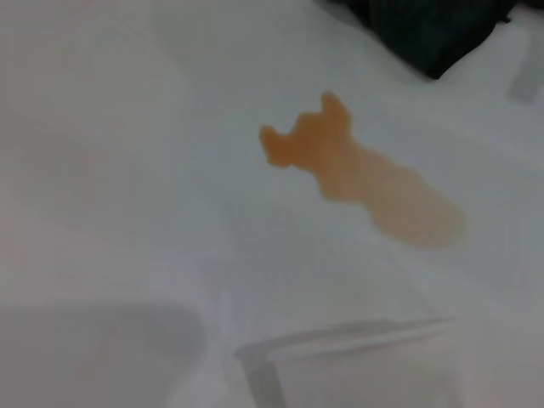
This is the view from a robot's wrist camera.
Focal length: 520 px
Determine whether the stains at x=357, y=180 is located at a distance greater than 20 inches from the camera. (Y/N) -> N
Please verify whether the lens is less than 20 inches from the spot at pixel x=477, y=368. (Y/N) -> Y
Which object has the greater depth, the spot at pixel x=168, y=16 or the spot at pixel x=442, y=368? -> spot at pixel x=168, y=16
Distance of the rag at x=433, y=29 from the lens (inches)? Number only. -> 12.0
